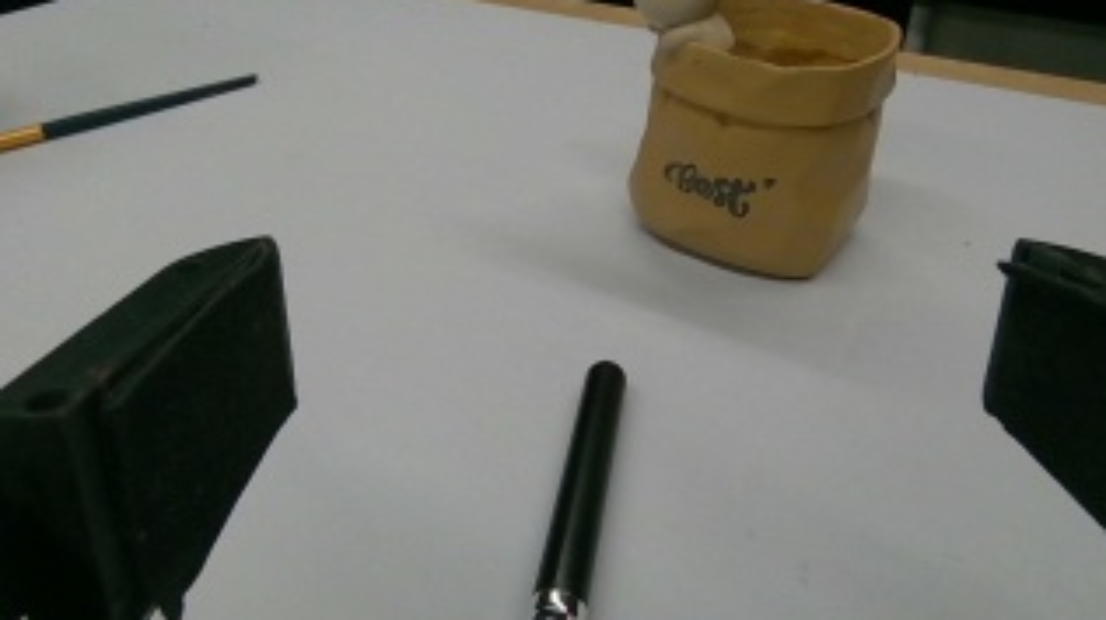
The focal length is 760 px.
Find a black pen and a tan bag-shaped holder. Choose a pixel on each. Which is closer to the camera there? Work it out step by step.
Black pen: at (561, 583), depth ≈ 15.6 cm
Tan bag-shaped holder: at (747, 183), depth ≈ 24.0 cm
Comparison: 15.6 < 24.0
Closer: black pen
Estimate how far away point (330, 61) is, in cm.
45.7
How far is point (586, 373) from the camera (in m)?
0.224
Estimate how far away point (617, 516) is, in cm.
18.3
